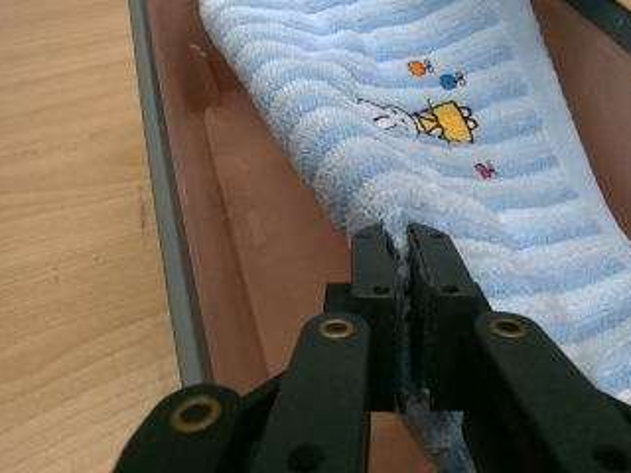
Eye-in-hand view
**Question:** Quick one: the towel seen at column 448, row 148 nearer the lens than the tray seen at column 166, row 227? Format: JSON
**Answer:** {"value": false}

**Question:** What's the depth of the spot at column 210, row 111 in this frame? I need it in millimeters. Format: JSON
**Answer:** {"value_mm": 274}

**Question:** Can you measure the tray seen at column 166, row 227 to the spot at column 210, row 111? I need it in millimeters. Format: JSON
**Answer:** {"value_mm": 175}

**Question:** The towel seen at column 448, row 148 to the spot at column 365, row 318, how far? I need it in millimeters. Format: JSON
**Answer:** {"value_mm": 122}

**Question:** Find the depth of the spot at column 75, row 219. I need it in millimeters. Format: JSON
**Answer:** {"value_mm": 238}

